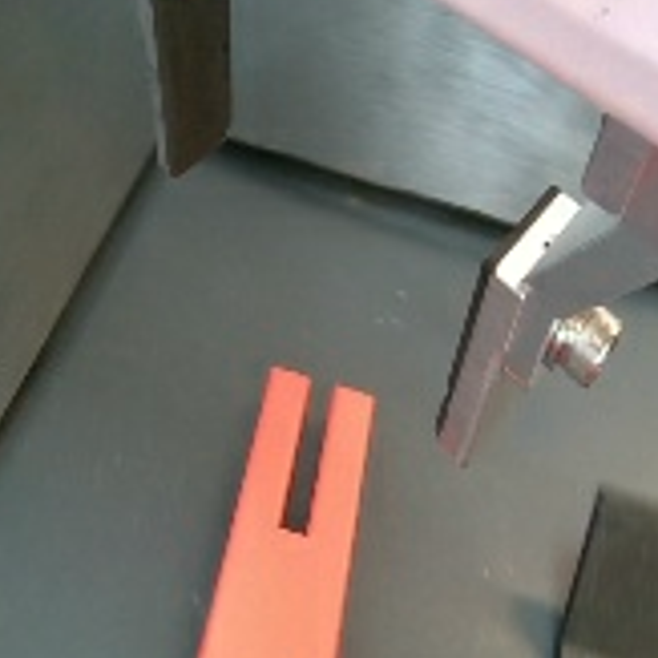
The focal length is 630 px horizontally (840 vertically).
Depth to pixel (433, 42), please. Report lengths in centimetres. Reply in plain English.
Pixel (433, 42) sits 30.9 cm from the camera.
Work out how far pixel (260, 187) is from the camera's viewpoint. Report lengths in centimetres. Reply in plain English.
The depth of pixel (260, 187) is 31.7 cm.
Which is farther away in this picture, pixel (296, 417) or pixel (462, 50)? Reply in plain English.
Comparing how far pixel (296, 417) and pixel (462, 50) are from the camera, the farther is pixel (462, 50).
